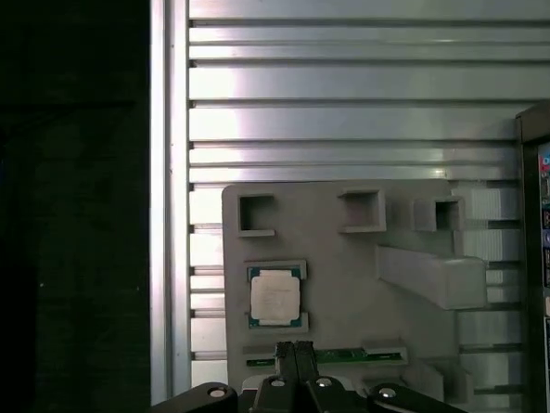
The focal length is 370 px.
* **point (28, 46) depth estimate:** 1183 millimetres
* **point (241, 168) depth from viewpoint:** 353 millimetres
* **range offset point (325, 101) behind point (433, 403):** 248 millimetres
* **point (273, 51) z-depth:** 358 millimetres
* **point (267, 34) minus point (269, 406) depth:** 260 millimetres
